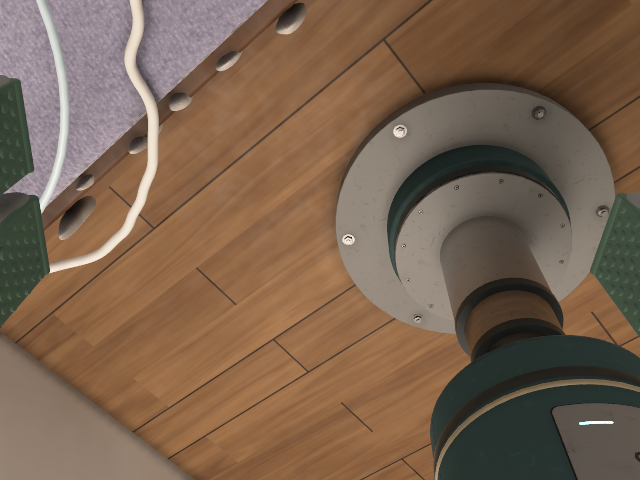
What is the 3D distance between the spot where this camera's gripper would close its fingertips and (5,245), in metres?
0.09

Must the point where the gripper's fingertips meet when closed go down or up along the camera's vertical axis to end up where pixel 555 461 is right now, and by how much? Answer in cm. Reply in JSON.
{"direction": "down", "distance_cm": 21.2}

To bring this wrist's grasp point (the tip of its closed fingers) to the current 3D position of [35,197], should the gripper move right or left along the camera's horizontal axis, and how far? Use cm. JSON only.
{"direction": "left", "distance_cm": 8.3}

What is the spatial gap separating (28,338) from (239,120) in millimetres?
800

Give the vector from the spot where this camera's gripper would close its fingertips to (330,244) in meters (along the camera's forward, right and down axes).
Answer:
(1.151, 0.023, 0.019)

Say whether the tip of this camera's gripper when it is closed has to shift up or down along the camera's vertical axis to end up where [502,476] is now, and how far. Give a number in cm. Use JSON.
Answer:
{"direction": "down", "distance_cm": 23.4}

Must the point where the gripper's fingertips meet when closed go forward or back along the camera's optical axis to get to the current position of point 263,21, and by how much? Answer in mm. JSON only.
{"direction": "forward", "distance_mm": 277}

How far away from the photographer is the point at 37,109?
1.486 ft

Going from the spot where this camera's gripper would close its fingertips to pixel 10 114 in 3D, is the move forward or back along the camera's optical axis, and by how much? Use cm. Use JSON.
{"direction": "back", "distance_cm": 1.8}

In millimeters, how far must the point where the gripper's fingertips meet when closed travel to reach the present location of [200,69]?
335

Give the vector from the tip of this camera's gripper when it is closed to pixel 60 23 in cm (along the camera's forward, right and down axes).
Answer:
(24.6, -18.1, -14.1)

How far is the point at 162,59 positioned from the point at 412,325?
104.2 cm

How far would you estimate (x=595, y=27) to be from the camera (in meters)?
1.08

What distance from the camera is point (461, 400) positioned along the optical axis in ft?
2.27

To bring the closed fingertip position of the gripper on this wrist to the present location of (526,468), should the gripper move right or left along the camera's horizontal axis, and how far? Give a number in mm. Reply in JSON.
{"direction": "right", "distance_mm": 192}

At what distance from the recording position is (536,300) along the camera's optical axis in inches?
35.11

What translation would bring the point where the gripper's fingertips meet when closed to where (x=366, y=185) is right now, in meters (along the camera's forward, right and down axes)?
(1.028, 0.092, -0.099)

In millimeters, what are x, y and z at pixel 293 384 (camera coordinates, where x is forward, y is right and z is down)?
(1532, -67, 366)

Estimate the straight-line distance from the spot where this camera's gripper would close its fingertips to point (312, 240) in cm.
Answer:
114.9

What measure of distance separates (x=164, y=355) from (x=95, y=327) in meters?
0.18
